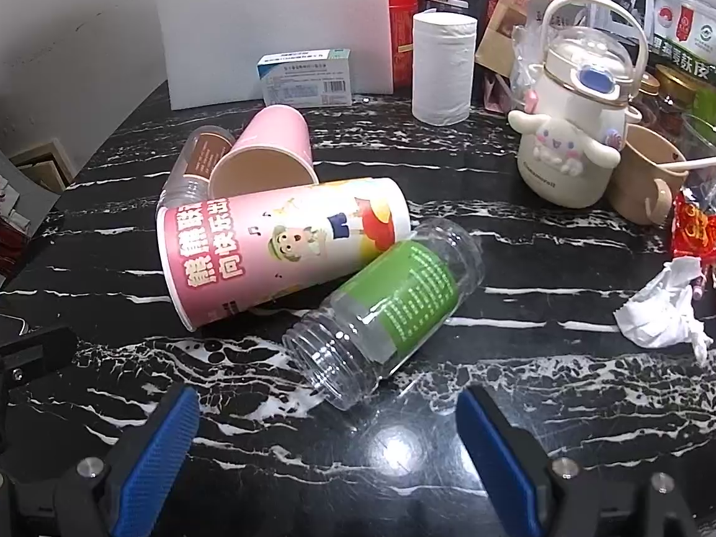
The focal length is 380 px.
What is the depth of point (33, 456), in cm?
21.4
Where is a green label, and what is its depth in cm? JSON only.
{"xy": [406, 287], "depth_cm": 20.8}
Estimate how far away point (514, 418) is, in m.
0.208
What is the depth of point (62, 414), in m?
0.237
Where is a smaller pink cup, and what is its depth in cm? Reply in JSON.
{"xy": [272, 152], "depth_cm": 27.3}
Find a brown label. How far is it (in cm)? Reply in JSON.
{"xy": [213, 146], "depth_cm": 33.8}
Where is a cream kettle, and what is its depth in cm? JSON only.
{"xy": [575, 118], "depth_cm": 23.7}
